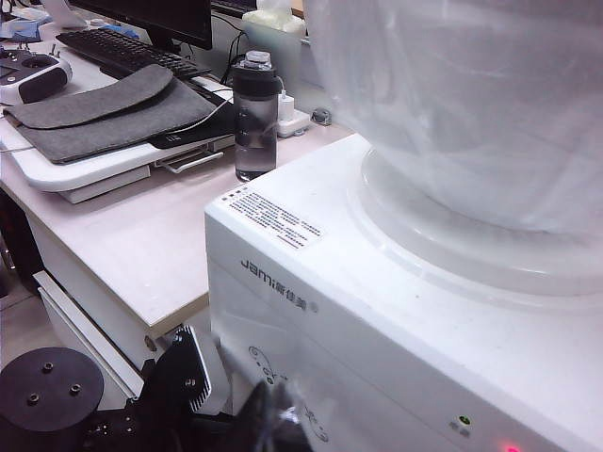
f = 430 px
Estimate the camera's range to the spot at pixel (x=537, y=105). Use millimeters. A rough figure will do.
162 millimetres

How far is the spot at pixel (x=158, y=414) from me, looking through this camera? Use millimeters. A rough figure will do.
337 millimetres

Would you say the spot at pixel (x=377, y=328) or the spot at pixel (x=180, y=408) is farther from the camera?
the spot at pixel (x=180, y=408)

How far from the camera would you say the spot at pixel (x=334, y=232) is? Use millimeters. A rough figure will do.
282 millimetres

How much farther away does the spot at pixel (x=26, y=71) sit than the spot at pixel (x=262, y=376)? Use millimeters. A rough figure will do.
455 millimetres

